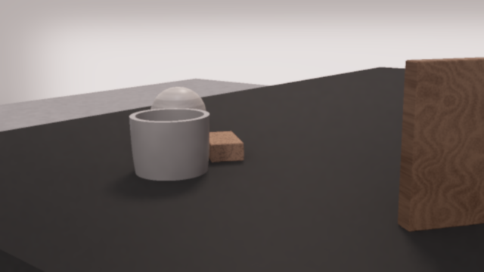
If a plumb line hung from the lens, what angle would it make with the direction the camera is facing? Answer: about 78 deg
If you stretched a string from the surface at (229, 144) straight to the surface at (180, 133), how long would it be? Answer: about 7.3 centimetres
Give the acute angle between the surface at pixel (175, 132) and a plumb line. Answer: about 1 deg
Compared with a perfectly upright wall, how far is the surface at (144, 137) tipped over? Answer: about 1 deg
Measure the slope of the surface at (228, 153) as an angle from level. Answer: about 90 deg
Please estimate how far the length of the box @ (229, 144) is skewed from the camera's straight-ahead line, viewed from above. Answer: about 12 deg
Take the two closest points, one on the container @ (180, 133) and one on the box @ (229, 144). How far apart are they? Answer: about 0.9 centimetres
